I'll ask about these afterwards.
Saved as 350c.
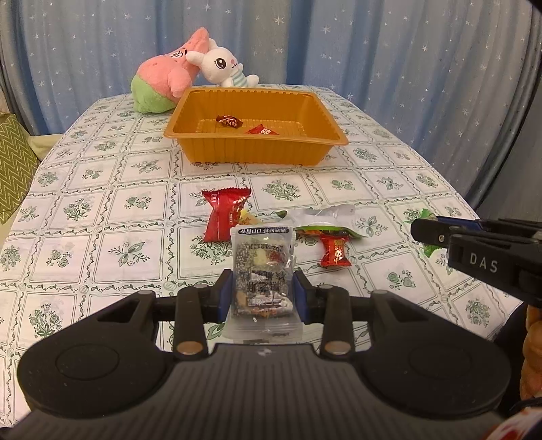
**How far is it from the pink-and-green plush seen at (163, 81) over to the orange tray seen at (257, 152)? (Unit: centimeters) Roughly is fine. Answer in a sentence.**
That's roughly 29 cm.

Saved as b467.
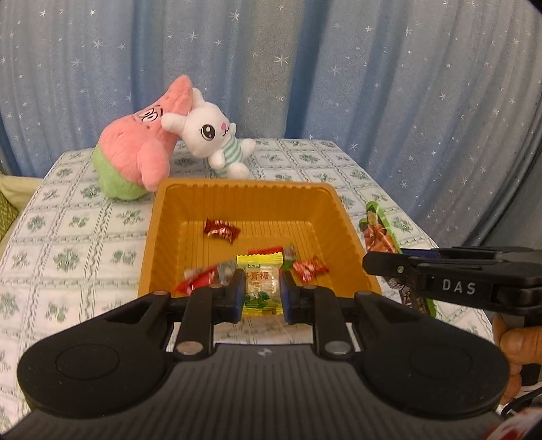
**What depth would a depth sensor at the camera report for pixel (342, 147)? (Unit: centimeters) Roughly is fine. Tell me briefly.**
Roughly 78 cm.

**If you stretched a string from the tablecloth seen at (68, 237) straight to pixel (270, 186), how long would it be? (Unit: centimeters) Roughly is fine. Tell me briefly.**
About 34 cm.

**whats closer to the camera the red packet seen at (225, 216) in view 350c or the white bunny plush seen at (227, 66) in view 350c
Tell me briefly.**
Looks like the red packet.

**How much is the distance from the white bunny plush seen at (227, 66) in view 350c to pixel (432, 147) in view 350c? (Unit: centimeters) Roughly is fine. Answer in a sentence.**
I'd say 105 cm.

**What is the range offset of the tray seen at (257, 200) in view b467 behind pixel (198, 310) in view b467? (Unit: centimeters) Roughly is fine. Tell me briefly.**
31 cm more distance.

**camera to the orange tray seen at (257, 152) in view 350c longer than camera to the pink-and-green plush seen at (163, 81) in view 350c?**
no

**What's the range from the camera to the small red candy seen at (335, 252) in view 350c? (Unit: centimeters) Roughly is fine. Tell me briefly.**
Around 26 cm.

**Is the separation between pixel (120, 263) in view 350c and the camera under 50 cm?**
yes

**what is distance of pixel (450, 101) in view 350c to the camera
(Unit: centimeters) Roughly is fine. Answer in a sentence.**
It's about 83 cm away.

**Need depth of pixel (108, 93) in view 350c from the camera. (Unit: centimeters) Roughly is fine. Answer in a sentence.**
It's 80 cm away.

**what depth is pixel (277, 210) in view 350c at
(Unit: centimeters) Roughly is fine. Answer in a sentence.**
The depth is 32 cm.

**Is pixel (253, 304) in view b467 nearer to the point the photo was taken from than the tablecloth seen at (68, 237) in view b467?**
yes

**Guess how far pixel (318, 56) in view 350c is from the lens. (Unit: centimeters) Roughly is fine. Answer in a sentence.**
It's roughly 75 cm from the lens.

